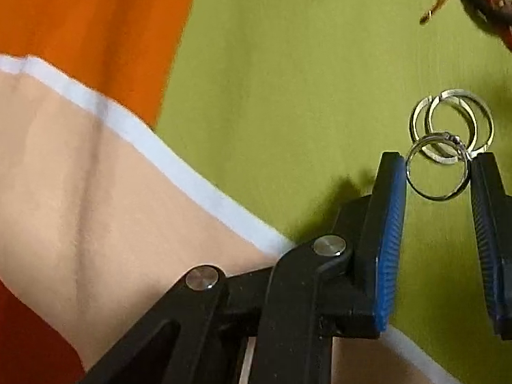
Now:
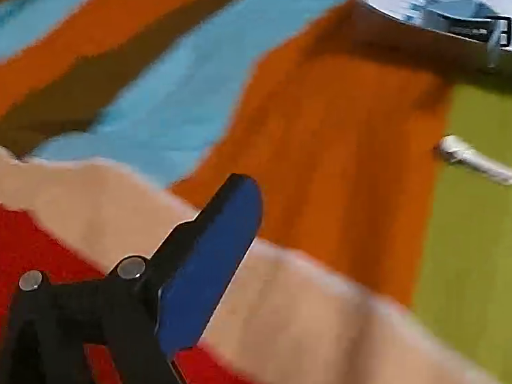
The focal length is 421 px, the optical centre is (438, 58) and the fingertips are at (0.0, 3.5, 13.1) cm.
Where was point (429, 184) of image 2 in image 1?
out of view
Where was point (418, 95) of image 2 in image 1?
out of view
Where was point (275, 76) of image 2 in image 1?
out of view
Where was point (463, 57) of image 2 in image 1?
out of view
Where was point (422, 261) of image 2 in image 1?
[188, 24]
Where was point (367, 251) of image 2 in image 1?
[115, 27]
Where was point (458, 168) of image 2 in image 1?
out of view
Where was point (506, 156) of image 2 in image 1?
out of view
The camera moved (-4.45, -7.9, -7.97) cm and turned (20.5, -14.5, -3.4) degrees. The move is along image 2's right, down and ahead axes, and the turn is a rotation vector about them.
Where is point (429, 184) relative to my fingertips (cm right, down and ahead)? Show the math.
Same point in image 1: out of view, so can't triangulate
Depth by eye ≈ 26.2 cm
Right of the camera ≈ -0.6 cm
Down from the camera ≈ 8.1 cm
Offset = (right, down, depth) − fingertips = (-0.6, 8.1, 26.2) − (0.0, 3.5, 13.1) = (-0.6, 4.6, 13.1) cm
Between the fingers? no
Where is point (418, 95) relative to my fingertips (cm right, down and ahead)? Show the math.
Same point in image 1: out of view, so can't triangulate
Depth by eye ≈ 32.0 cm
Right of the camera = (x − centre x) × depth ÷ focal length = (418 − 438) × 32.0 ÷ 421 = -1.5 cm
Down from the camera = (y − centre y) × depth ÷ focal length = (95 − 58) × 32.0 ÷ 421 = 2.8 cm
Offset = (right, down, depth) − fingertips = (-1.5, 2.8, 32.0) − (0.0, 3.5, 13.1) = (-1.5, -0.7, 18.9) cm
Between the fingers? no
